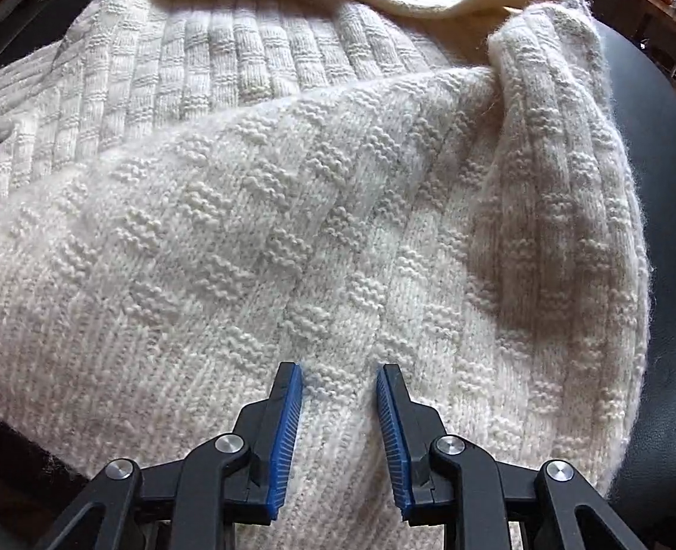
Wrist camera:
Q1. Estimate the true distance between the spot at pixel column 431, row 334 and the spot at pixel column 176, row 159.
(A) 4.5 in (B) 2.7 in
A1. (A)

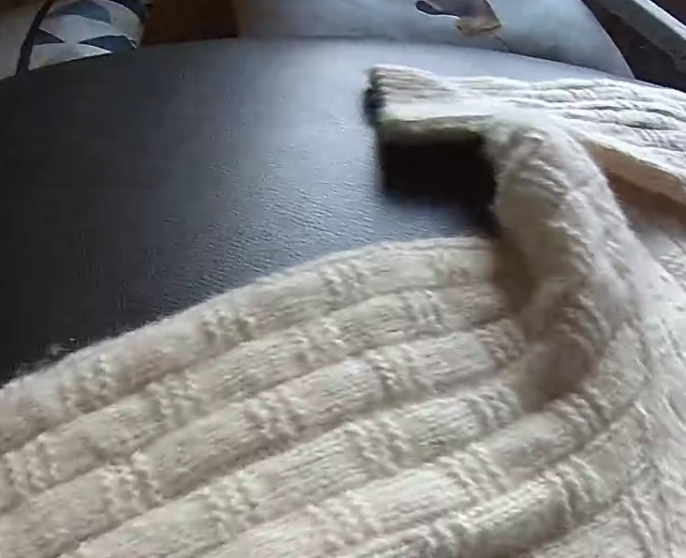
Q2. Estimate the true distance between the spot at pixel column 443, row 213 and the spot at pixel column 525, row 49.
(A) 6.6 in (B) 11.6 in (C) 36.0 in (D) 20.5 in
A2. (D)

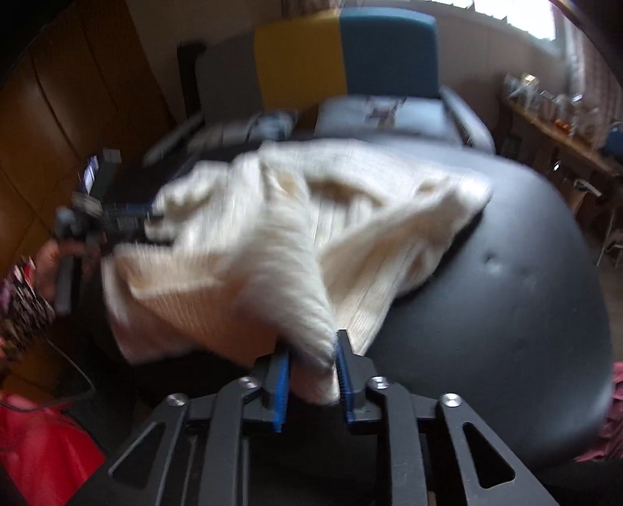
Q3. Estimate the true distance between the spot at pixel column 318, row 69 and the spot at pixel column 329, row 410.
(A) 73.5 in (B) 39.9 in
A3. (B)

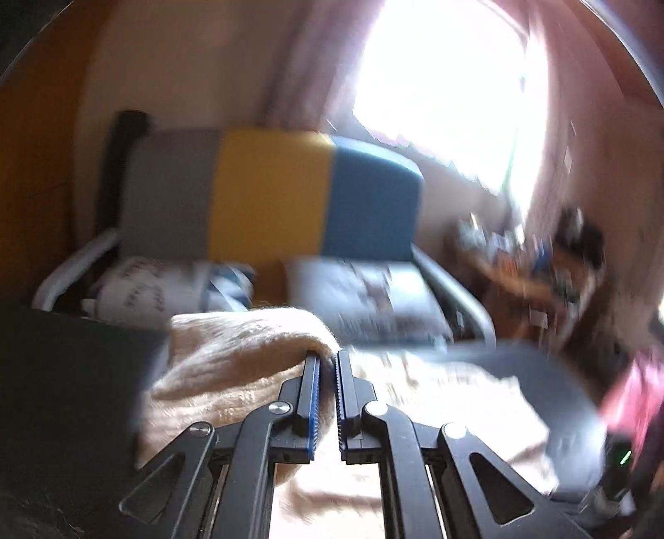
Q4. Estimate the true distance between the spot at pixel column 245, row 196 and the spot at pixel column 147, row 303.
(A) 16.9 in (B) 5.1 in (C) 9.3 in (D) 30.6 in
A4. (A)

